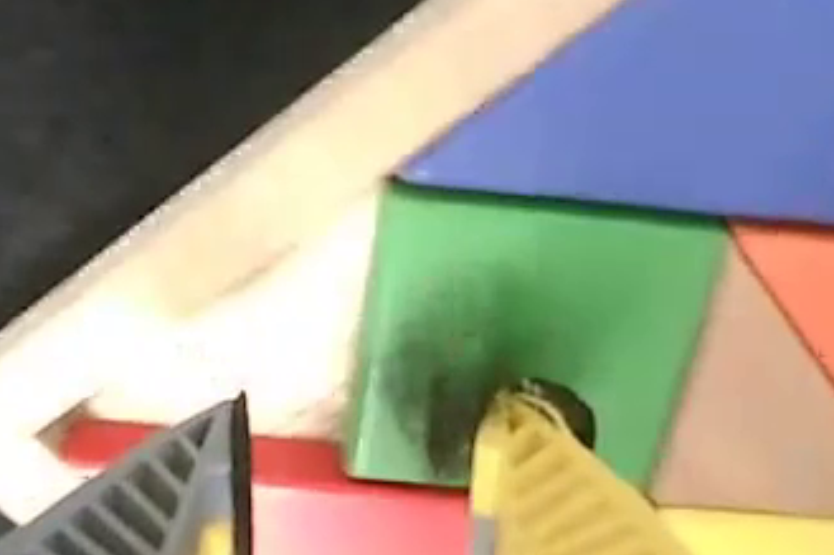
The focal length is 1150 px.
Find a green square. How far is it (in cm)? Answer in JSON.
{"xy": [548, 305], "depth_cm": 11.9}
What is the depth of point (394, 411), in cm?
12.5
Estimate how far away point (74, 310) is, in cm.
11.8
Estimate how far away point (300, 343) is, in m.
0.125
